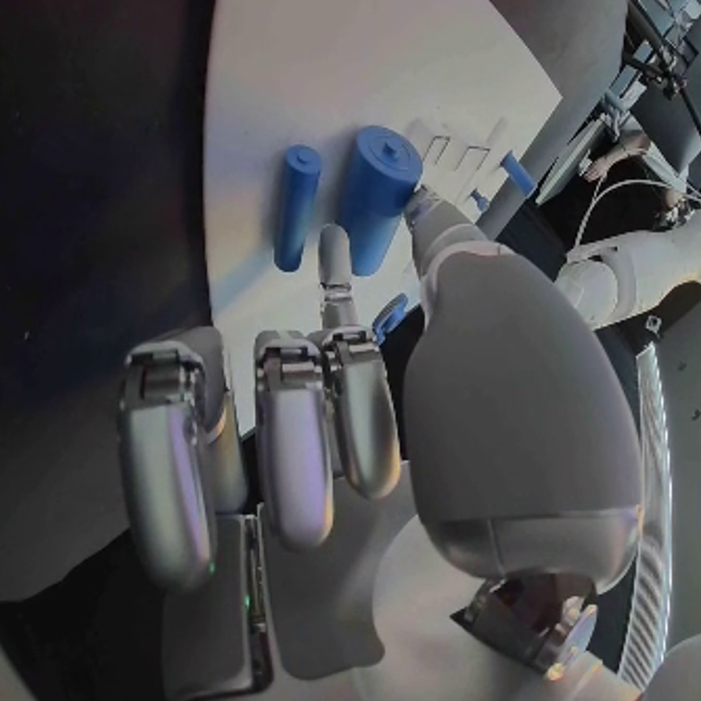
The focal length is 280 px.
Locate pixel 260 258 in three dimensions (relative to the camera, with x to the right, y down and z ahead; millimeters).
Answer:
(-45, -35, 134)

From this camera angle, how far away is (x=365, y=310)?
316 millimetres

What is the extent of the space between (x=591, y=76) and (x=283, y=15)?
0.48 m

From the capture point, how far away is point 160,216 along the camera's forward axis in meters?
0.09

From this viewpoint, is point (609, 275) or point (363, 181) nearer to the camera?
point (363, 181)

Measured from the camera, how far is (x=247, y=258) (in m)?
0.13

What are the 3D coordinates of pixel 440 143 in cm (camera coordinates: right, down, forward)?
(4.8, -9.1, 13.2)

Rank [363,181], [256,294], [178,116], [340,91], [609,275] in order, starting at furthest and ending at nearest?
[609,275]
[256,294]
[363,181]
[340,91]
[178,116]

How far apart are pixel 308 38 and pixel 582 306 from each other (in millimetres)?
413

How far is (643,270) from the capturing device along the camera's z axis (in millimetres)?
263

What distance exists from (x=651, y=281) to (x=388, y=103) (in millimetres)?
465

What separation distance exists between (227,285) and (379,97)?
100 millimetres

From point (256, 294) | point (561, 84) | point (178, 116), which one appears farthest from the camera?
point (561, 84)

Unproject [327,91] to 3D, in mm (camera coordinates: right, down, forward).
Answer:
(-11, -75, 86)

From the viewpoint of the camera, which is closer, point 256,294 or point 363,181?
point 363,181

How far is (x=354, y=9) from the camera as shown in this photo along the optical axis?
0.06m

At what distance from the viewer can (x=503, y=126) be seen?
0.18 m

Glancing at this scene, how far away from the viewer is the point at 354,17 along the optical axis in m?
0.07

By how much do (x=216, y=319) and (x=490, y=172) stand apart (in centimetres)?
26.3

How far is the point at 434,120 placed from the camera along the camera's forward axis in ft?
0.43

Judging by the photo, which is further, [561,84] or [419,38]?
[561,84]

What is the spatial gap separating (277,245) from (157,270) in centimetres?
5.3

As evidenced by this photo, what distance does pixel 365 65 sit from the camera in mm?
85
